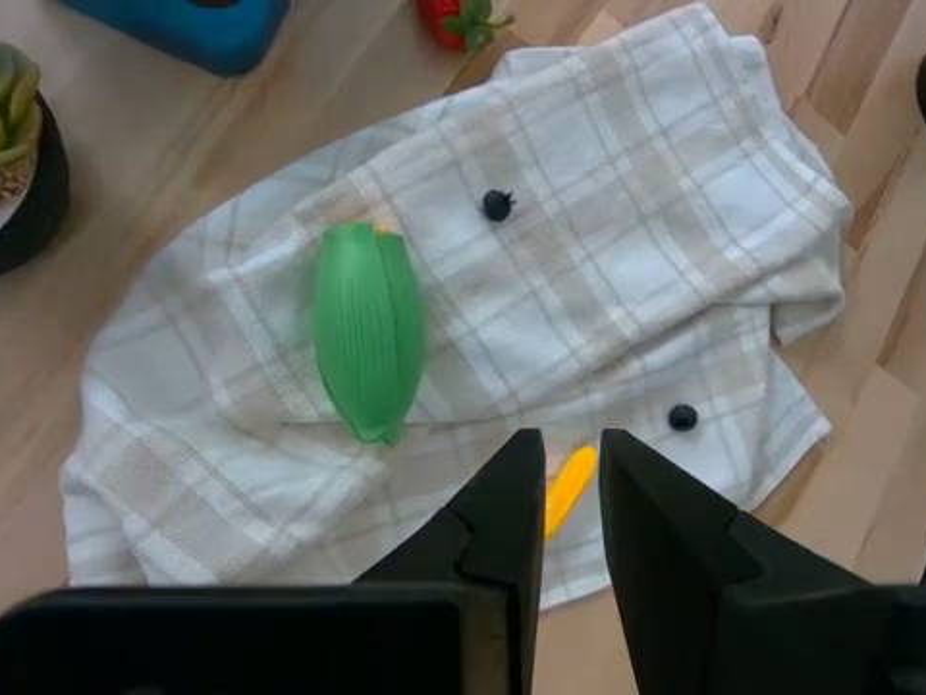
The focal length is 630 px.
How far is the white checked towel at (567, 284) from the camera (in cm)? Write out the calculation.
Physical size ~ 38.1 cm
Opposite edges: (85, 373), (840, 235)
Apparent size = sqrt((840 - 85)**2 + (373 - 235)**2) = 768 px
Depth = focal length * physical size / apparent size = 630 * 38.1 / 768 = 31.3 cm
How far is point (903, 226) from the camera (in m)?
0.414
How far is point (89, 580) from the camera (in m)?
0.252
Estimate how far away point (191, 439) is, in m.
0.243
